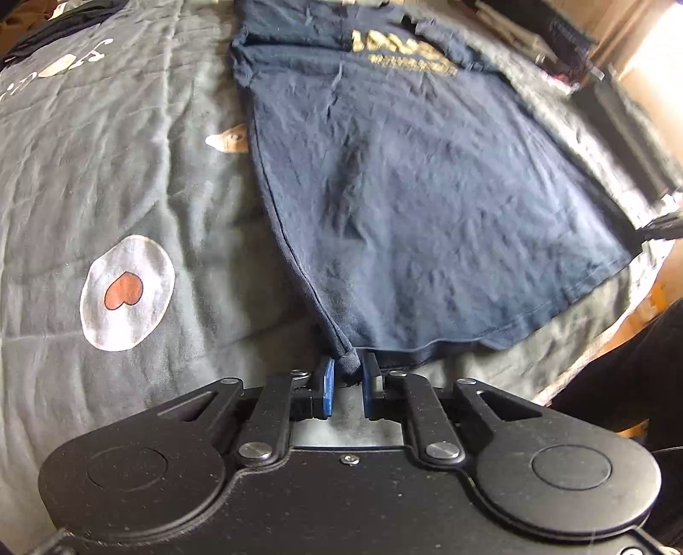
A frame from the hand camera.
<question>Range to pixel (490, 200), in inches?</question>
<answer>10.2 inches from the camera.</answer>
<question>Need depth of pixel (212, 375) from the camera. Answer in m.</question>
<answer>Approximately 0.145 meters.</answer>
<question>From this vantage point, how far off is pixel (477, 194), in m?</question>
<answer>About 0.256 meters.</answer>
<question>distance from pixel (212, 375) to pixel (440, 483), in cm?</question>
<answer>Best guess: 12.8 centimeters.</answer>
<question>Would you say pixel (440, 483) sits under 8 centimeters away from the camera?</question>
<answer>yes</answer>
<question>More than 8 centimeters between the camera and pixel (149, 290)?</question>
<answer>yes</answer>
